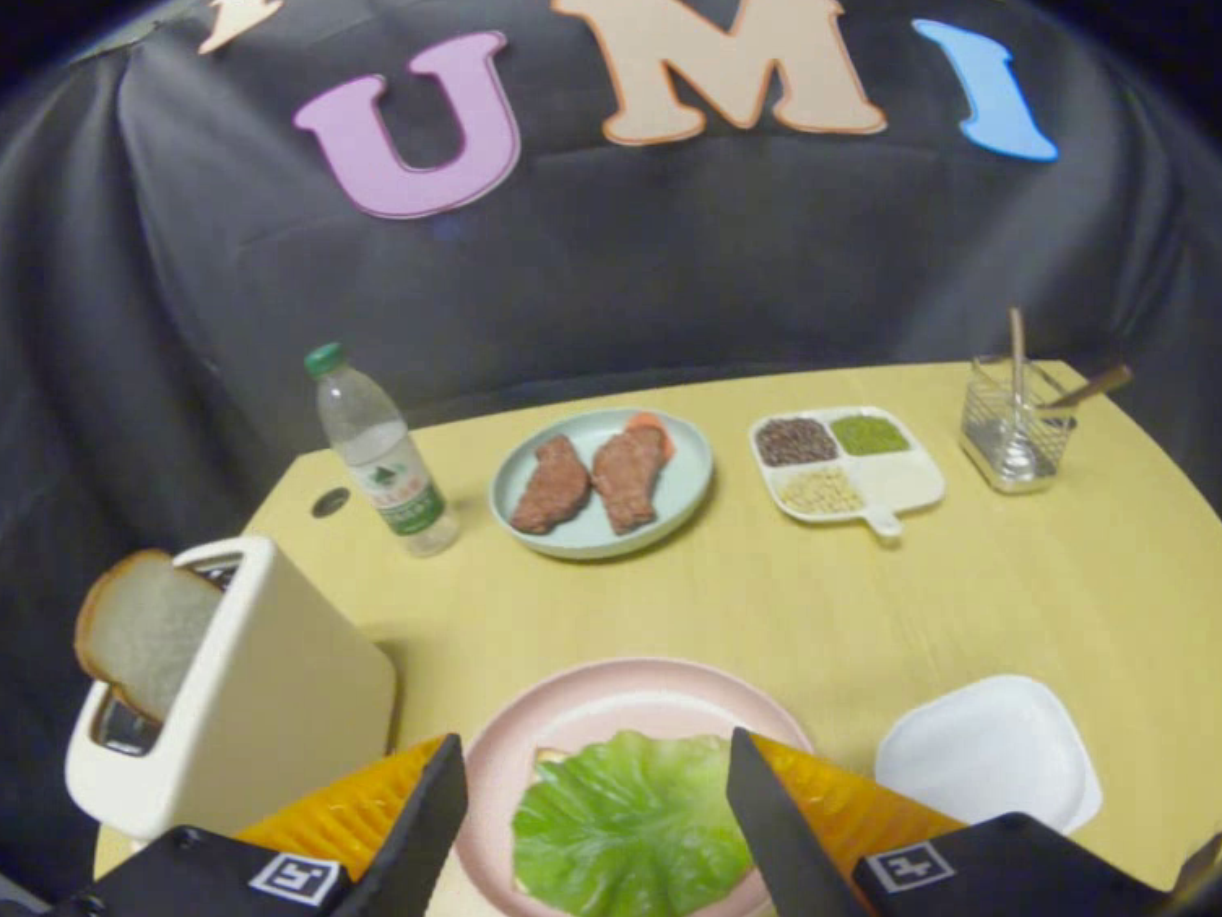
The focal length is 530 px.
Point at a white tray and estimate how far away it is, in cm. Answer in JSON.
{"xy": [896, 478], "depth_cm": 42.9}
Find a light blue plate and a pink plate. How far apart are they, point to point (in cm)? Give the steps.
Light blue plate: pixel (579, 540), depth ~ 46.6 cm
Pink plate: pixel (673, 698), depth ~ 32.1 cm
Difference across the image ~ 13.0 cm
Depth difference = 46.6 - 32.1 = 14.5 cm
Straight-line distance = sqrt(difference across the image**2 + depth difference**2) = sqrt(13.0**2 + 14.5**2) = 19.5 cm
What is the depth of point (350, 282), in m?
0.634
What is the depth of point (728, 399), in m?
0.626
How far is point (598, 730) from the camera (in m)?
0.316
